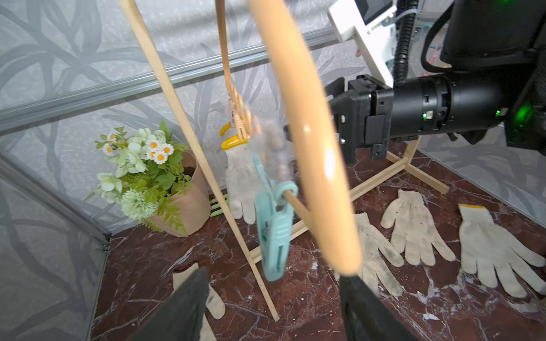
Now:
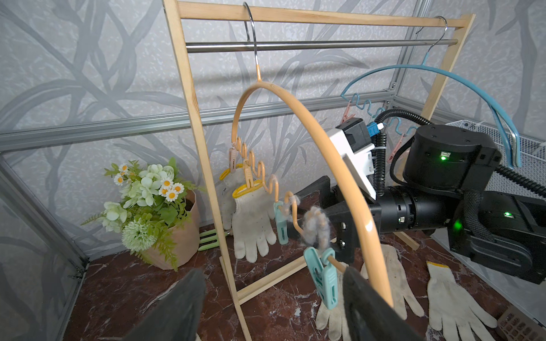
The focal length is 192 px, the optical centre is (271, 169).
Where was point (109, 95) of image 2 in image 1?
[80, 57]
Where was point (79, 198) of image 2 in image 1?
[84, 177]
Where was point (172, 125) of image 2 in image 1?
[156, 85]
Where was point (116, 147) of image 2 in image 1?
[105, 119]
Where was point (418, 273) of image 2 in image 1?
[448, 217]
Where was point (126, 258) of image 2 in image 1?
[144, 230]
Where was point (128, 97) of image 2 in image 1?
[102, 57]
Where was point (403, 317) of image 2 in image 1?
[431, 263]
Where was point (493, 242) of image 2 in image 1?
moved
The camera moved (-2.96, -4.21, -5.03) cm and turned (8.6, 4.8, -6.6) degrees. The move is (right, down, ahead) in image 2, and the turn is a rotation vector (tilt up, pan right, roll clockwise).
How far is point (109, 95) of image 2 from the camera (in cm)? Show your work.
Match in image 1: (80, 57)
Lens distortion: small, but non-square pixels can throw off triangulation
Estimated depth ≈ 45.3 cm
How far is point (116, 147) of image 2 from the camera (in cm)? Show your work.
Match in image 1: (105, 119)
Lens distortion: small
With the camera's turn undone = (105, 119) rotated by (-8.6, -4.8, 6.6) degrees = (87, 126)
Disparity in x = 87 - 116 = -29 px
Pixels from centre = 87 - 271 = -184 px
Depth = (focal length × move right - pixels from centre × move ahead) / disparity = (192 × (-2.96) - (-184) × (-5.03)) / (-29) = (-568.32 - 925.52) / (-29) = -1493.84 / (-29) = 51.5 cm
